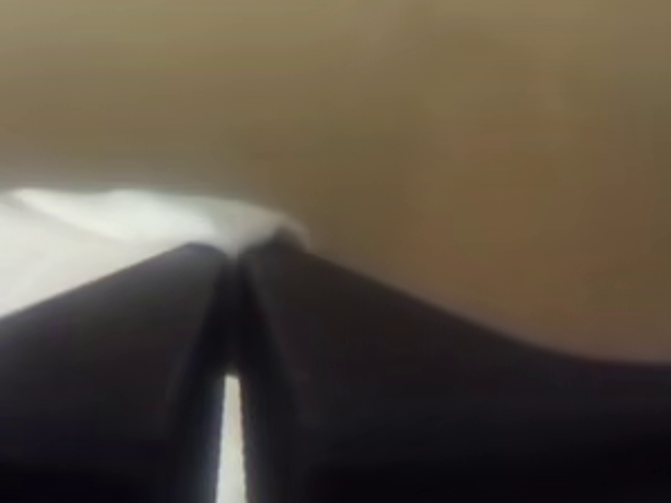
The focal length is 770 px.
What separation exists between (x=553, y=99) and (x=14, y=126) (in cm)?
15.2

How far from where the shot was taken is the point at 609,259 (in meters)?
0.187

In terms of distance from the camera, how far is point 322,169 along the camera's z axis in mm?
199

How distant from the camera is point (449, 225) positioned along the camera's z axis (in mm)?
193

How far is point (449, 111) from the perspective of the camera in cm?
20.0

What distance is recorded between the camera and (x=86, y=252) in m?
0.197

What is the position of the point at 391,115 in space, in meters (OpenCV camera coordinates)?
(0.015, -0.035, 0.201)

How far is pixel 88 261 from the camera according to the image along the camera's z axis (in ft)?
0.642

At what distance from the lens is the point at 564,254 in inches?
7.42

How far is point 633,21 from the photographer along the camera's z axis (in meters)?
0.202

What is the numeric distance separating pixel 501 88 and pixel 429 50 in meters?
0.023

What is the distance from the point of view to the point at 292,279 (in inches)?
3.03

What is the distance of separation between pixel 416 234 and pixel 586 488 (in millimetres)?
149

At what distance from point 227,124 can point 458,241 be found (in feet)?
0.225

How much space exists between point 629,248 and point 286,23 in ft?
0.369

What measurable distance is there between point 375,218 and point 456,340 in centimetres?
13.2

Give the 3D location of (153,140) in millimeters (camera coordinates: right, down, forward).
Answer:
(-49, -30, 204)

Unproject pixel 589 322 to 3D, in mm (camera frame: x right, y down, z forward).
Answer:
(62, 20, 184)
